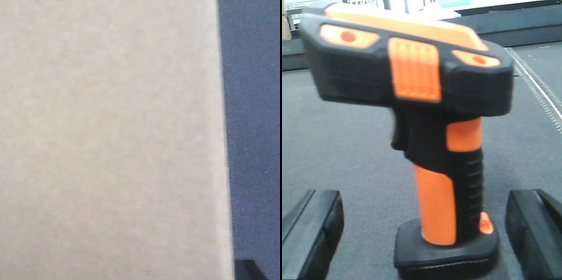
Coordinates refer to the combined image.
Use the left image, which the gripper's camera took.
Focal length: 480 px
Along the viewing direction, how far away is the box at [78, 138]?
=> roughly 7.8 cm
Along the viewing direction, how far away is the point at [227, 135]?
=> roughly 32.3 cm
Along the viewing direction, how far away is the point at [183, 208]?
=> roughly 7.7 cm
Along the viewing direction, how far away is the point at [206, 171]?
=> roughly 7.9 cm
